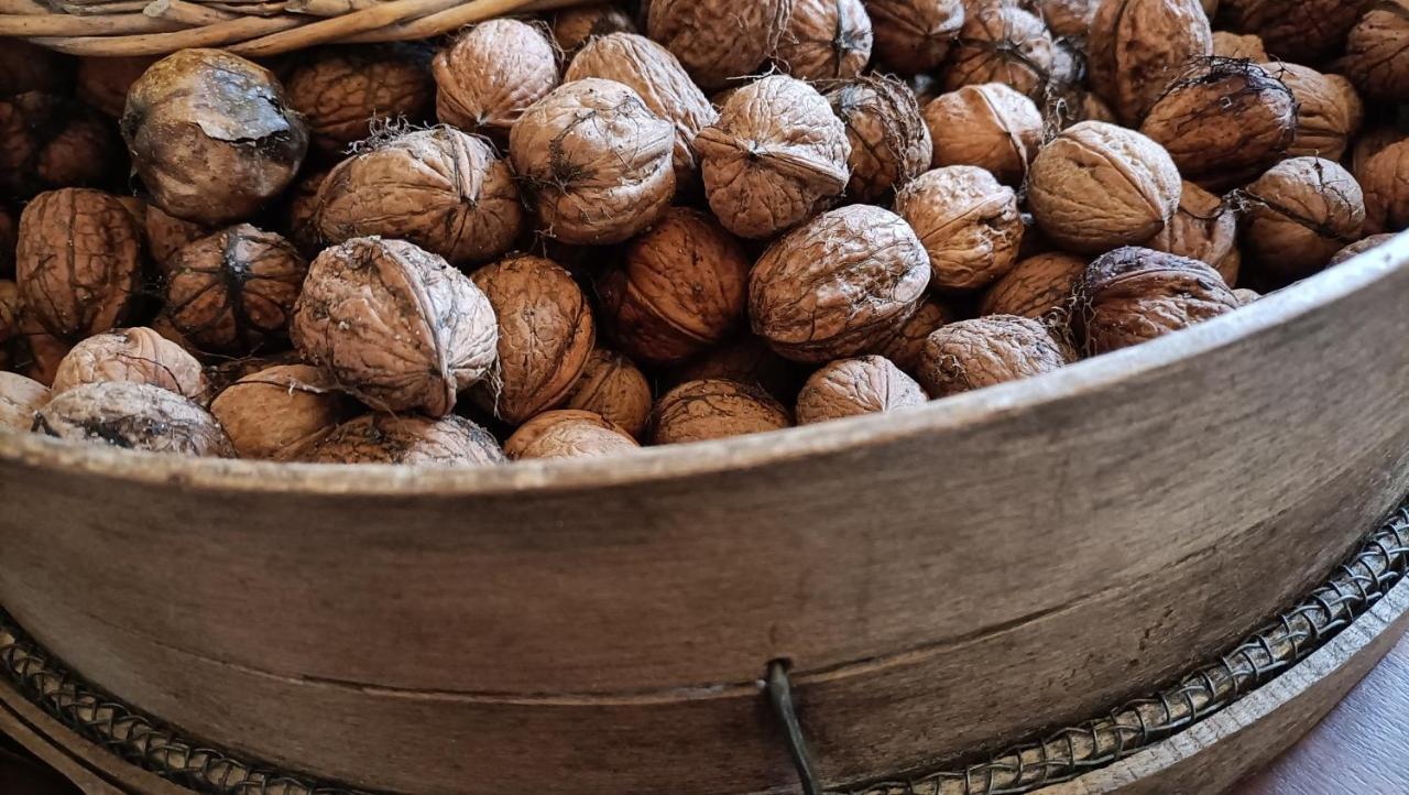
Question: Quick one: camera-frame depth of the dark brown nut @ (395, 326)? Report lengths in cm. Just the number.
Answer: 24.0

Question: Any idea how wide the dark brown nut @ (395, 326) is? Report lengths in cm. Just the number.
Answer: 3.1

